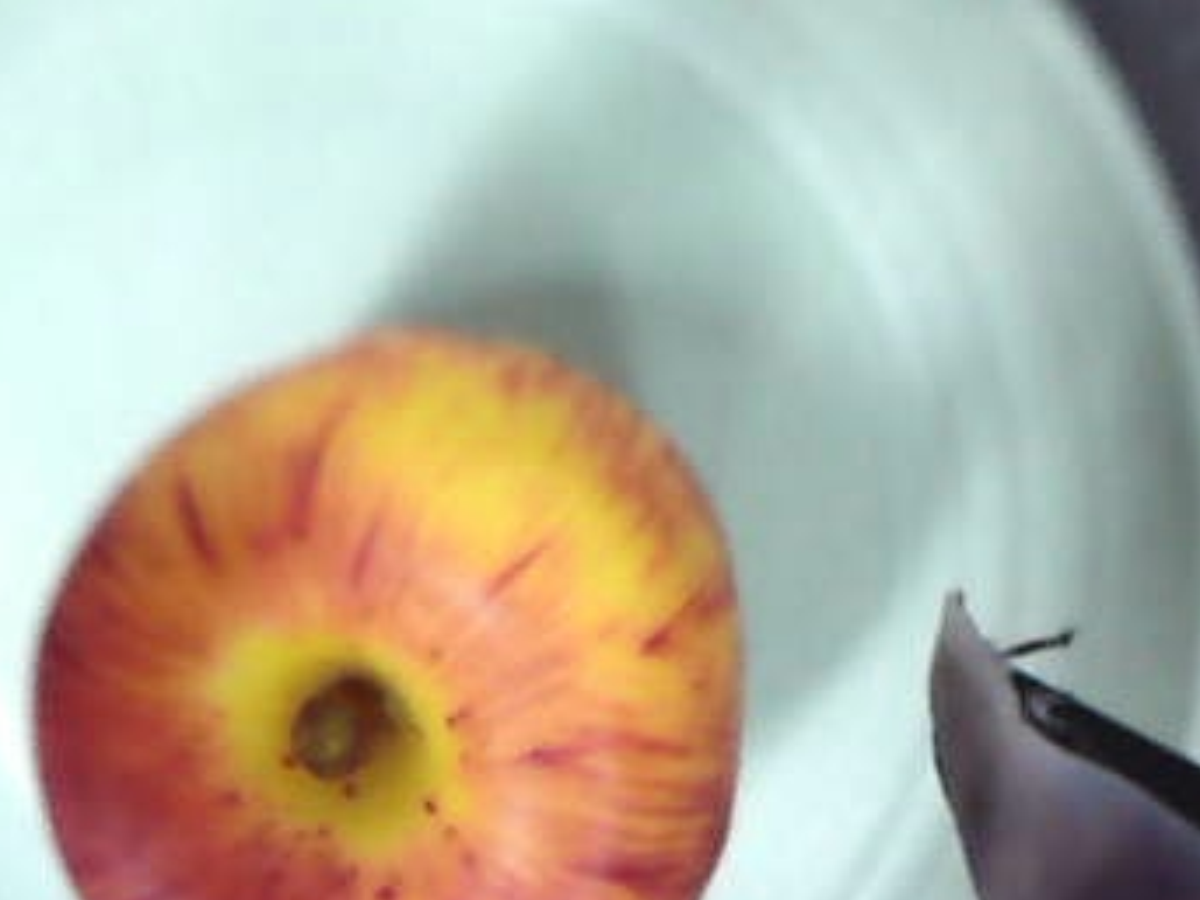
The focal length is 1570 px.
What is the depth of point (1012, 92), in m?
0.175
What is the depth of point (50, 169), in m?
0.202
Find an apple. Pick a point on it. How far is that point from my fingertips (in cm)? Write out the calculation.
Where the fingertips would meet: pixel (400, 681), depth ~ 13.4 cm
Apple: pixel (393, 663), depth ~ 12.8 cm
Forward = object depth - fingertip depth = 12.8 - 13.4 = -0.6 cm
Right of the fingertips ~ -0.1 cm
Down from the fingertips ~ -0.3 cm
Total distance = sqrt(forward**2 + right**2 + down**2) = sqrt((-0.6)**2 + (-0.1)**2 + (-0.3)**2) = 0.7 cm
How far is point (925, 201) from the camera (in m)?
0.184
